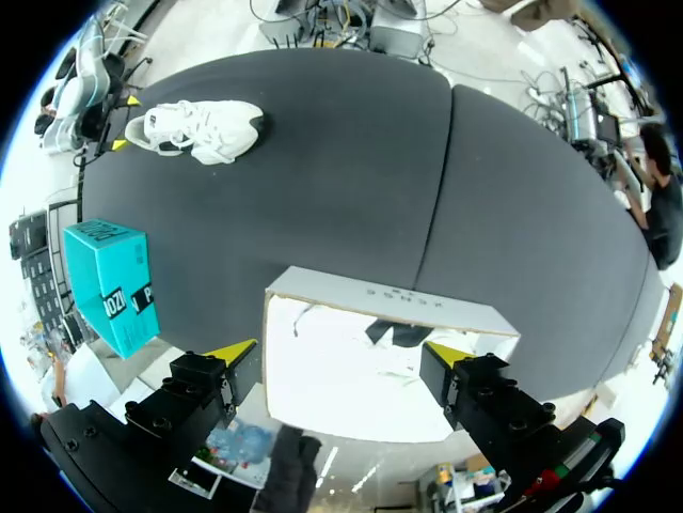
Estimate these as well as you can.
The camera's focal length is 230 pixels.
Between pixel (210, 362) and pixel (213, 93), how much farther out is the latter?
In this image, pixel (213, 93) is behind pixel (210, 362) by roughly 220 mm.
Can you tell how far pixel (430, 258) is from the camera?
The camera is separated from pixel (430, 258) by 338 mm.
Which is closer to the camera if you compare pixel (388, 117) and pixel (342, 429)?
Of pixel (388, 117) and pixel (342, 429), the camera is closer to pixel (388, 117).
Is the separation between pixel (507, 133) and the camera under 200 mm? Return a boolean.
False
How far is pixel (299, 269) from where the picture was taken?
The range from the camera to pixel (299, 269) is 355 mm.
